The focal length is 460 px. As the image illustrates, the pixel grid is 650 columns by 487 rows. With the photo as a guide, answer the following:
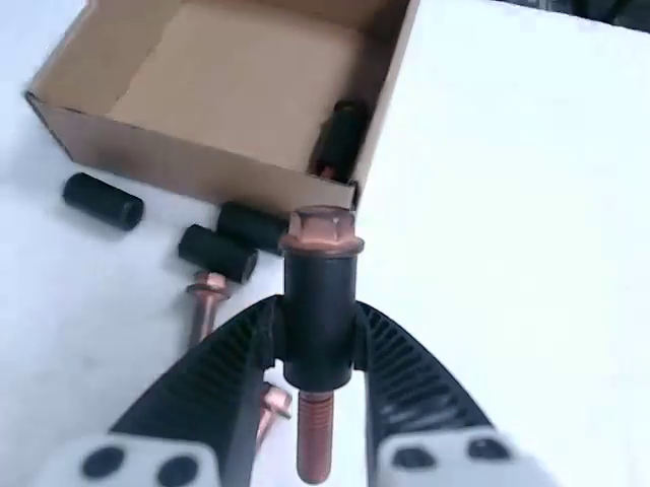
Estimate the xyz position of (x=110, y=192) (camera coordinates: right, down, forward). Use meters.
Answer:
(-0.111, -0.026, 0.228)

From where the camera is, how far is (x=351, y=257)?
0.412 ft

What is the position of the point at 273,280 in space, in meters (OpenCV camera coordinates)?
(-0.030, 0.018, 0.228)

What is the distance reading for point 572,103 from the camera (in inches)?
11.99

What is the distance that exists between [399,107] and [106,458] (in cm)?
25.4

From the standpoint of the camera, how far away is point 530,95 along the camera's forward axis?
1.000ft

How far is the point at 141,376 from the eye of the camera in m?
0.20

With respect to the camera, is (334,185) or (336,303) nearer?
(336,303)

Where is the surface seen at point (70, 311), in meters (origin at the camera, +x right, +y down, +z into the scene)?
(-0.119, 0.031, 0.208)

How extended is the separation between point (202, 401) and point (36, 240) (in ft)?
0.59

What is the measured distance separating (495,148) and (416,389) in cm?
21.7

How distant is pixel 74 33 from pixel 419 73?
0.20 meters

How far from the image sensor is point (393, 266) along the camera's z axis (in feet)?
0.76

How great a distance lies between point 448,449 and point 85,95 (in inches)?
10.47

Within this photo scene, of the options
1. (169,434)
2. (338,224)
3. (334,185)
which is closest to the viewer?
(169,434)

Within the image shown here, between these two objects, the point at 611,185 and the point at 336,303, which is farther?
the point at 611,185

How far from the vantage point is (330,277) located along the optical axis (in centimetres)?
12.3

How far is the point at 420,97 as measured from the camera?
290mm

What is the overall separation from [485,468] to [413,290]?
0.15m

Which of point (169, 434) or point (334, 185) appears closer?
point (169, 434)

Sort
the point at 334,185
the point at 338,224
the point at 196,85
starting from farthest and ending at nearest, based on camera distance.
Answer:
the point at 196,85
the point at 334,185
the point at 338,224

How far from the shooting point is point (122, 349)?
20.3cm

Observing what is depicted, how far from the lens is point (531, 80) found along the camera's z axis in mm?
311
